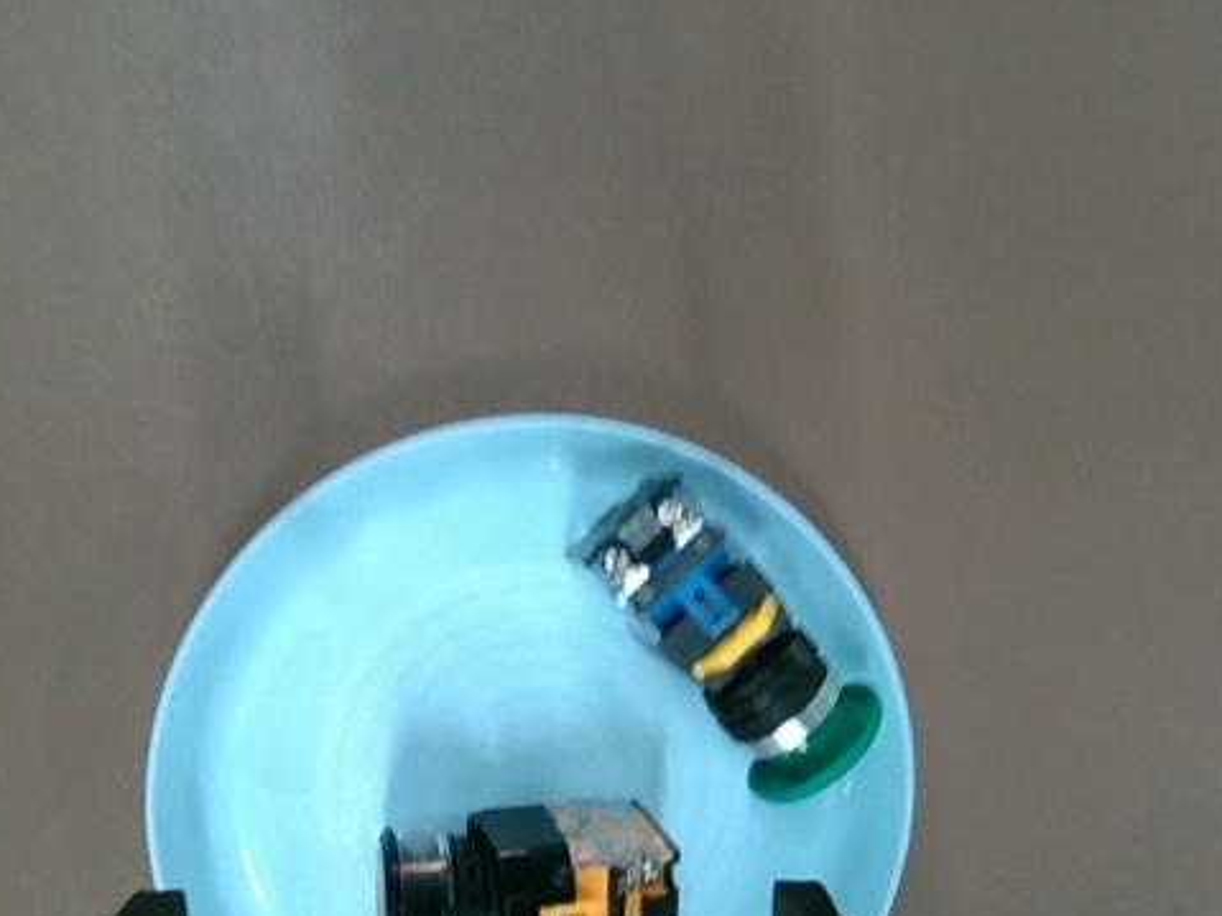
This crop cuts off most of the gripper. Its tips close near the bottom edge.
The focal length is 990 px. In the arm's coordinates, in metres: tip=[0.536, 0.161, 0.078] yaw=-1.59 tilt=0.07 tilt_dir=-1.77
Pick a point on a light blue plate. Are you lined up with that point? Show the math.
Light blue plate: pixel (401, 662)
Spot straight below the gripper: (484, 745)
Gap right in the image ≈ -0.019 m
Gap up in the image ≈ 0.023 m
Image right, in the arm's axes = (cos(yaw), sin(yaw)) = (cos(-1.59), sin(-1.59)) = (-0.019, -1.000)
Image up, in the arm's axes = (-sin(yaw), cos(yaw)) = (1.000, -0.019)
Move = gap right × image right + gap up × image up = -0.019 × (-0.019, -1.000) + 0.023 × (1.000, -0.019) = (0.023, 0.019) m
Target = tip + move = (0.536, 0.161) + (0.023, 0.019) = (0.559, 0.180) m
Distance to move = √(0.023² + 0.019²) = 0.030 m
Lined up (within 0.02 m)? 0.030 ≥ 0.02, so no
